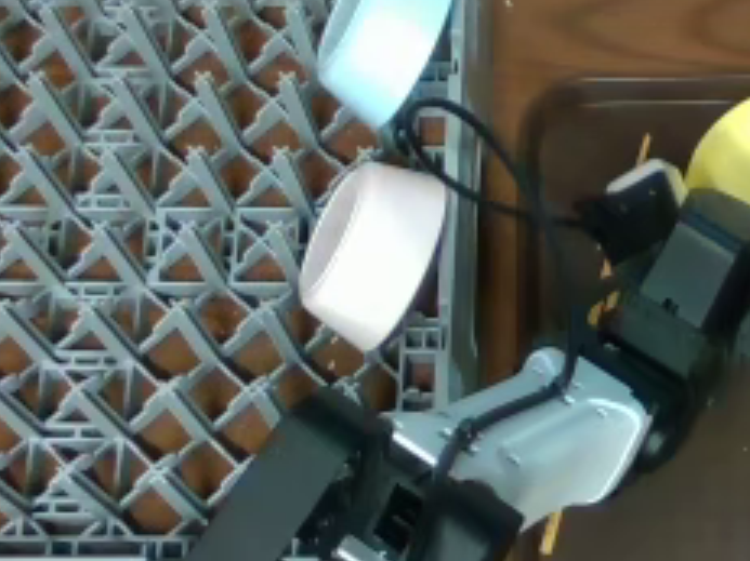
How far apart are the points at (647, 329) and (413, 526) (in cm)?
24.4
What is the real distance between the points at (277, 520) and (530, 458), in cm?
11.0
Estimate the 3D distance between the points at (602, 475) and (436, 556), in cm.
18.0
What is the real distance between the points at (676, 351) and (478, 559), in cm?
27.0
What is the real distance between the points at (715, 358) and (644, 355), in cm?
6.8
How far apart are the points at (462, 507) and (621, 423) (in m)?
0.165
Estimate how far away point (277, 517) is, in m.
0.515
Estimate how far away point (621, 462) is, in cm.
68.1
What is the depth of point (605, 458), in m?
0.666
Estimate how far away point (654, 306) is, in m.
0.744
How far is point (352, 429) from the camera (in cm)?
52.3
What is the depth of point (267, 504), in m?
0.516
